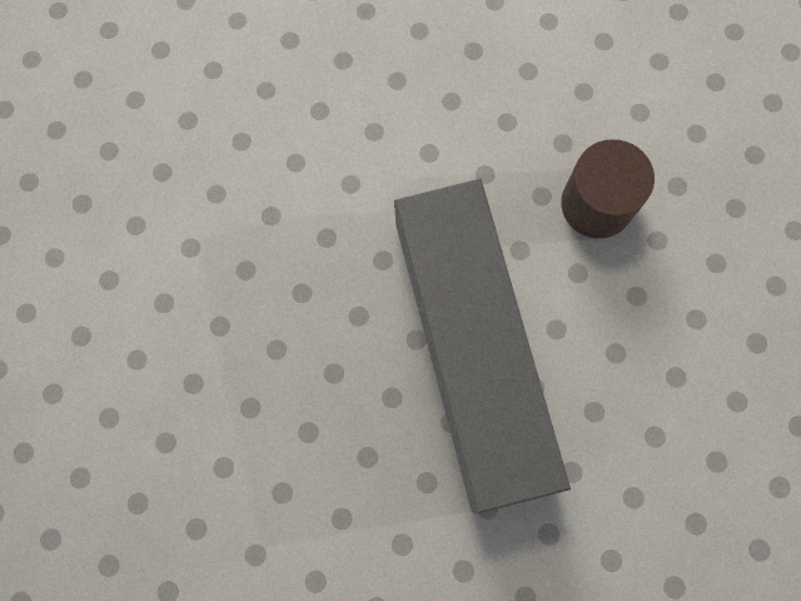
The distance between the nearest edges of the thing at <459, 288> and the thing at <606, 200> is 34 millimeters.
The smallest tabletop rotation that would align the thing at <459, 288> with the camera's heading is 9 degrees.
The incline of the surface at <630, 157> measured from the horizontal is 0 degrees.
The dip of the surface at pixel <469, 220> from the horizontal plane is 0 degrees.
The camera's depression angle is 78 degrees.
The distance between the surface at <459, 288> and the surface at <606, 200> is 65 millimeters.
